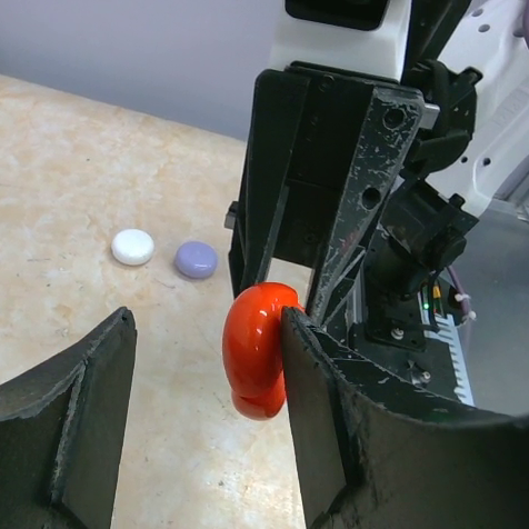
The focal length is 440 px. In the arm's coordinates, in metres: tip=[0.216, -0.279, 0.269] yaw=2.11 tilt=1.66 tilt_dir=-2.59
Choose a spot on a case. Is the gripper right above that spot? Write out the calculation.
Case: pixel (258, 349)
Going straight down, the gripper lands at: (169, 525)
Error right in the image ≈ 0.018 m
Error up in the image ≈ -0.009 m, after correcting for the viewing angle (in raw pixels, the point is above the landing spot)
Image right, in the arm's axes = (cos(yaw), sin(yaw)) = (cos(2.11), sin(2.11)) = (-0.513, 0.858)
Image up, in the arm's axes = (-sin(yaw), cos(yaw)) = (-0.858, -0.513)
Move = error right × image right + error up × image up = 0.018 × (-0.513, 0.858) + (-0.009) × (-0.858, -0.513) = (-0.002, 0.020) m
Goal = tip + move = (0.216, -0.279) + (-0.002, 0.020) = (0.214, -0.259) m
Length of the move = √((-0.002)² + 0.020²) = 0.02010 m
Lined up (within 0.02 m)? 0.02010 ≥ 0.02, so no
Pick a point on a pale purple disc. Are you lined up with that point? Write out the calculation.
Pale purple disc: pixel (196, 259)
Going straight down, the gripper lands at: (169, 525)
Error right in the image ≈ 0.011 m
Error up in the image ≈ 0.265 m
Image right, in the arm's axes = (cos(yaw), sin(yaw)) = (cos(2.11), sin(2.11)) = (-0.513, 0.858)
Image up, in the arm's axes = (-sin(yaw), cos(yaw)) = (-0.858, -0.513)
Move = error right × image right + error up × image up = 0.011 × (-0.513, 0.858) + 0.265 × (-0.858, -0.513) = (-0.233, -0.127) m
Goal = tip + move = (0.216, -0.279) + (-0.233, -0.127) = (-0.017, -0.406) m
Length of the move = √((-0.233)² + (-0.127)²) = 0.265 m
Lined up (within 0.02 m)? 0.265 ≥ 0.02, so no
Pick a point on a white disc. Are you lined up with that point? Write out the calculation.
White disc: pixel (132, 247)
Going straight down, the gripper lands at: (169, 525)
Error right in the image ≈ -0.063 m
Error up in the image ≈ 0.271 m
Image right, in the arm's axes = (cos(yaw), sin(yaw)) = (cos(2.11), sin(2.11)) = (-0.513, 0.858)
Image up, in the arm's axes = (-sin(yaw), cos(yaw)) = (-0.858, -0.513)
Move = error right × image right + error up × image up = -0.063 × (-0.513, 0.858) + 0.271 × (-0.858, -0.513) = (-0.200, -0.193) m
Goal = tip + move = (0.216, -0.279) + (-0.200, -0.193) = (0.016, -0.472) m
Length of the move = √((-0.200)² + (-0.193)²) = 0.278 m
Lined up (within 0.02 m)? 0.278 ≥ 0.02, so no
